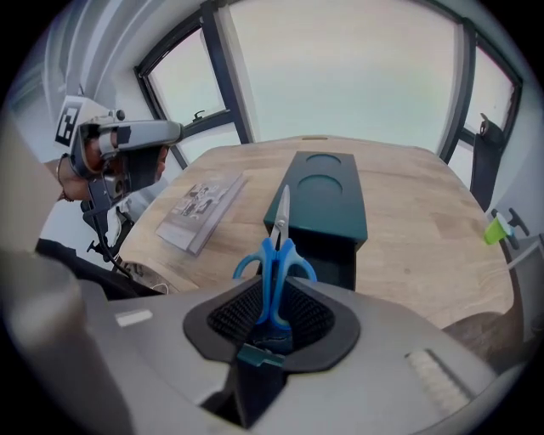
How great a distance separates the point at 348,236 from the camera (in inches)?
6.11

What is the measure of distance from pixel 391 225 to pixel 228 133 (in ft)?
3.963

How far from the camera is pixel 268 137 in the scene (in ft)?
3.128

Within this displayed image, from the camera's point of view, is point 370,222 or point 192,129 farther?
point 192,129

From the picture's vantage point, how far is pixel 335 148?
45.7cm

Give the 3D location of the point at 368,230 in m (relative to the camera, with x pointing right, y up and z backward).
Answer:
(0.188, -0.032, -0.219)

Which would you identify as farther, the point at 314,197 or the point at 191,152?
the point at 191,152

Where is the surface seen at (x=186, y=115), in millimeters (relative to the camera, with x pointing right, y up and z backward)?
(-834, 951, -894)

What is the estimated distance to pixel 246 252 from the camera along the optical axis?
0.244 m

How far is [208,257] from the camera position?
0.817 ft

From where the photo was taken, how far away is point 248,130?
0.886 metres

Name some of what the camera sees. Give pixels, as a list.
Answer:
- blades (282, 211)

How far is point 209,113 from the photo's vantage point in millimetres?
871

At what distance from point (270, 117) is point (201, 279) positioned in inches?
41.58

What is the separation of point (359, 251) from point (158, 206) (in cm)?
69.3

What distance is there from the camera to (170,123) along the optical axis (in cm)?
10.3

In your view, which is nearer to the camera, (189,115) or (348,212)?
(348,212)

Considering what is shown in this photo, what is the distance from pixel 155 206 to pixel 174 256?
0.348m
